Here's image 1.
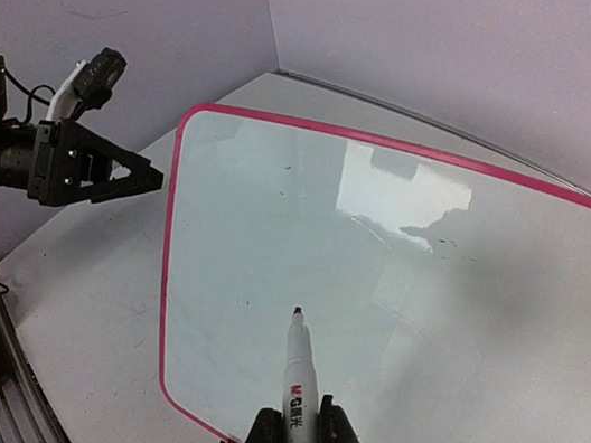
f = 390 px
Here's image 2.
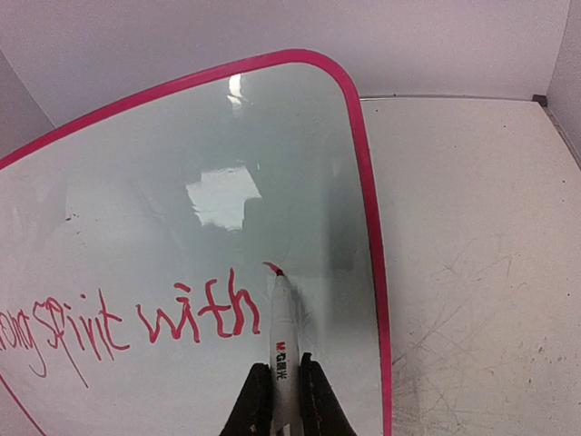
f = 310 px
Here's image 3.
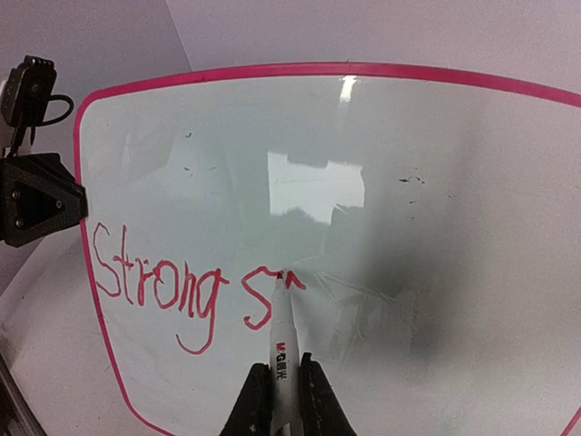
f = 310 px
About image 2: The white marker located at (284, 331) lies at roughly 10.1 cm from the camera.
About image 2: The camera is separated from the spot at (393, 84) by 49.3 cm.
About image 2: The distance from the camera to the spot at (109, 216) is 14.2 cm.
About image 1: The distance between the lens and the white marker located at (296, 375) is 10.8 cm.
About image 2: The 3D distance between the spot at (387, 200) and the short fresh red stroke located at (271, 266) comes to 25.7 cm.
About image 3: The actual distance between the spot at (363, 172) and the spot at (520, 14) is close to 45.0 cm.
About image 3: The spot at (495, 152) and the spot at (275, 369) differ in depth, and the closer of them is the spot at (275, 369).
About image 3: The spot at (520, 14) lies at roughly 29.8 cm from the camera.
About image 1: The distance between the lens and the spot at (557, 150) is 51.1 cm.
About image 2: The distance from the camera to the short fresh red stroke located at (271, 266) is 14.4 cm.
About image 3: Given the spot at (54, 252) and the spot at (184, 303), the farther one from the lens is the spot at (54, 252).
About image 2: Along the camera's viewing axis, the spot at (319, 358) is 15.8 cm out.
